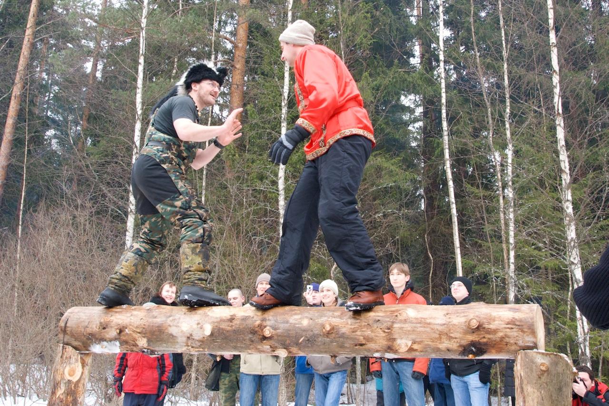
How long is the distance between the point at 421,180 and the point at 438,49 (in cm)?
419

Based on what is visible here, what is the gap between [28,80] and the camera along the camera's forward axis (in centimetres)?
2122

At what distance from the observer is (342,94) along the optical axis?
160 inches

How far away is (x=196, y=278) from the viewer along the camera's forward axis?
14.2ft

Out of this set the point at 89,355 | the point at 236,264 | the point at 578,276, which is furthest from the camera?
the point at 236,264

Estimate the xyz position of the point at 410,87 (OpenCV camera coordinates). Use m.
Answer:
(3.49, -3.79, 18.53)

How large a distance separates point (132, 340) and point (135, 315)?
0.64 ft

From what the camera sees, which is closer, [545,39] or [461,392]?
[461,392]

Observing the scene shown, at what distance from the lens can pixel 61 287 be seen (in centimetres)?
1216

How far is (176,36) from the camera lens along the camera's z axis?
1593cm

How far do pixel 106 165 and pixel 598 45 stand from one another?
621 inches

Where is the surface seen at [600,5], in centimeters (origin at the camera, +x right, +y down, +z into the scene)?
(934, -621, 1773)

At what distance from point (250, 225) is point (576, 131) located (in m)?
9.36

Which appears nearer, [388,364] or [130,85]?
[388,364]

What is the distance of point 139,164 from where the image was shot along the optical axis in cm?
449

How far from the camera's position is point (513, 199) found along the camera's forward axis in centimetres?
1377

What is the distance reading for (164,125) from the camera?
4629 mm

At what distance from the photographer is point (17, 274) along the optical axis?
13148 millimetres

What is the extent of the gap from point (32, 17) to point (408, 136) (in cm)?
1419

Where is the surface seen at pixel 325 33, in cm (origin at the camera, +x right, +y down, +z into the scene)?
(61, -500, 1656)

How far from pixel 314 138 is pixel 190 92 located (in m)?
1.27

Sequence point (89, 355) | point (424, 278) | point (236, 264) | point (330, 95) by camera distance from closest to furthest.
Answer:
point (330, 95)
point (89, 355)
point (236, 264)
point (424, 278)
